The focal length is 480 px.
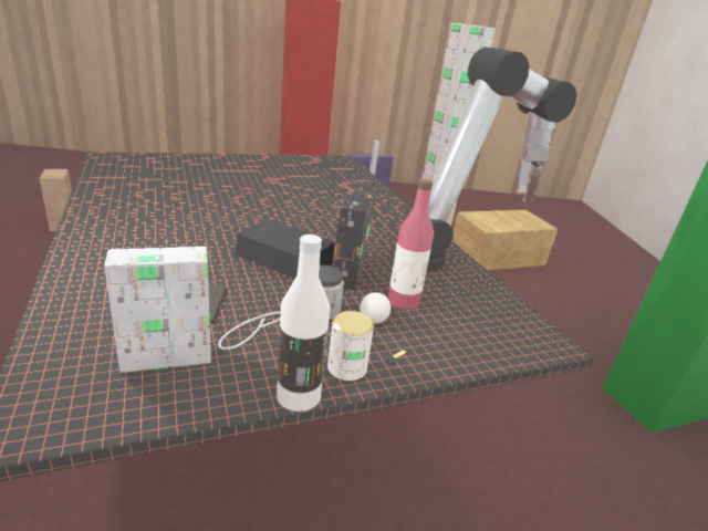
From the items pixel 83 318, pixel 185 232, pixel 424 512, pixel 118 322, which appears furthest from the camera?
pixel 424 512

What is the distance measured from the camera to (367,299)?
40.48 inches

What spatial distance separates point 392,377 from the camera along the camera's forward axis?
2.958 feet

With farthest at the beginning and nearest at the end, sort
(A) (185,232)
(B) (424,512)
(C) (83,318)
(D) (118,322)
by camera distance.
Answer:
(B) (424,512)
(A) (185,232)
(C) (83,318)
(D) (118,322)

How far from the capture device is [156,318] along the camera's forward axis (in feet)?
2.636

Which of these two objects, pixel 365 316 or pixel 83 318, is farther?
pixel 83 318

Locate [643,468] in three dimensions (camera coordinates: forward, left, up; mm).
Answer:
(1790, -1084, -761)

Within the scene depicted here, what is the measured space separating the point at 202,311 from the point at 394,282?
1.497 ft

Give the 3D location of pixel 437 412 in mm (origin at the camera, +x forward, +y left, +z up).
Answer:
(1930, -337, -592)

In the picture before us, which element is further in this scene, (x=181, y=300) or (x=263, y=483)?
(x=263, y=483)

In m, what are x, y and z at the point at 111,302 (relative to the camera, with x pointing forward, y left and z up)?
(0.766, 0.389, -0.059)

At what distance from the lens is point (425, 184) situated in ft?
3.291

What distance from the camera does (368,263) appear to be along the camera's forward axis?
1.305 metres

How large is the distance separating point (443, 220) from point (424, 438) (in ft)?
3.071

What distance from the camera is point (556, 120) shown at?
1.230 metres

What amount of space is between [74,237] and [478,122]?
42.39 inches

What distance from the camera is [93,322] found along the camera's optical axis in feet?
3.108

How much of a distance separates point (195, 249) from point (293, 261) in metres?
0.377

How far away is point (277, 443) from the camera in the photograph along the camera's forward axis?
5.591 feet

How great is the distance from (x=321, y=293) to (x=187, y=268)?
0.231 meters

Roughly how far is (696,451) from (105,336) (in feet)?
7.105

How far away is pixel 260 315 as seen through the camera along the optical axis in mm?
1025
